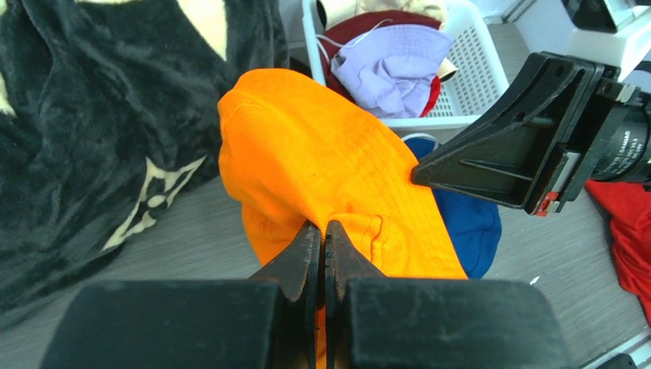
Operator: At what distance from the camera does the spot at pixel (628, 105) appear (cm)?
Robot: 18.8 cm.
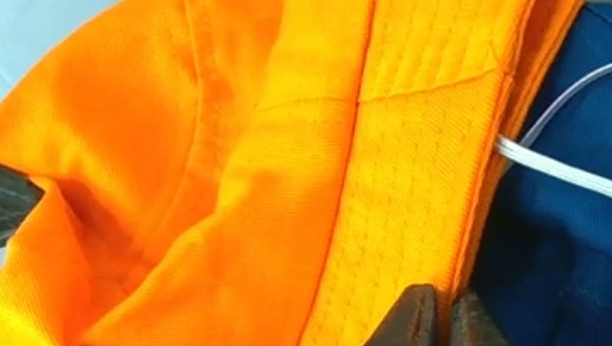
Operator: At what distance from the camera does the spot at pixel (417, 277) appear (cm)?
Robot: 15.4 cm.
